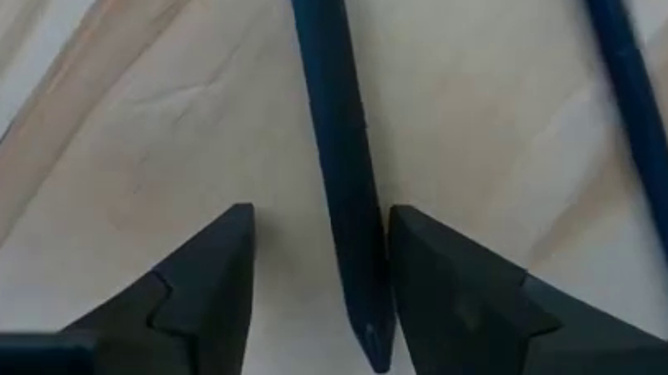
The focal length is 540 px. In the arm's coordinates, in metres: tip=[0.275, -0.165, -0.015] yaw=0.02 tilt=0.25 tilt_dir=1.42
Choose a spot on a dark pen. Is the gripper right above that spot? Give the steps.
Dark pen: at (326, 86)
Where the gripper would land: (330, 232)
Gap right in the picture ≈ -0.001 m
Gap up in the picture ≈ 0.030 m
Picture right, in the arm's axes = (cos(yaw), sin(yaw)) = (cos(0.02), sin(0.02)) = (1.000, 0.020)
Picture up, in the arm's axes = (-sin(yaw), cos(yaw)) = (-0.020, 1.000)
Move = gap right · picture right + gap up · picture up = -0.001 · (1.000, 0.020) + 0.030 · (-0.020, 1.000) = (-0.002, 0.030) m
Goal = tip + move = (0.275, -0.165) + (-0.002, 0.030) = (0.273, -0.135) m
Distance to move = √((-0.002)² + 0.030²) = 0.030 m
Lined up (within 0.02 m)? 0.030 ≥ 0.02, so no
